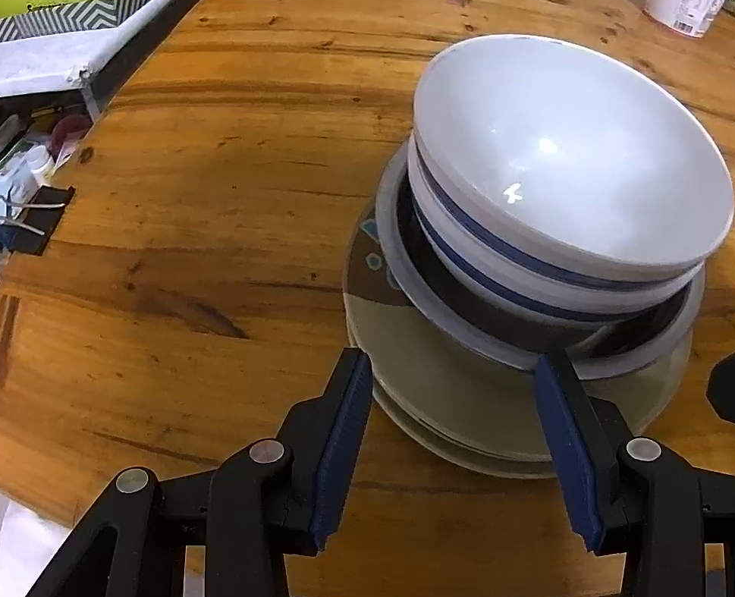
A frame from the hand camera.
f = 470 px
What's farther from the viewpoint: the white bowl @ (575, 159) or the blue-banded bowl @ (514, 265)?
the white bowl
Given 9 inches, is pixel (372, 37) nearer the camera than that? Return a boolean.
false
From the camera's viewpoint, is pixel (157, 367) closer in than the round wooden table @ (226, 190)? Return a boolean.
true
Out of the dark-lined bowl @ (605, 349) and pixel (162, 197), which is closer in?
the dark-lined bowl @ (605, 349)
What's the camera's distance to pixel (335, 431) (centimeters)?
9.1 centimeters
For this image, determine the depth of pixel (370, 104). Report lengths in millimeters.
287 millimeters
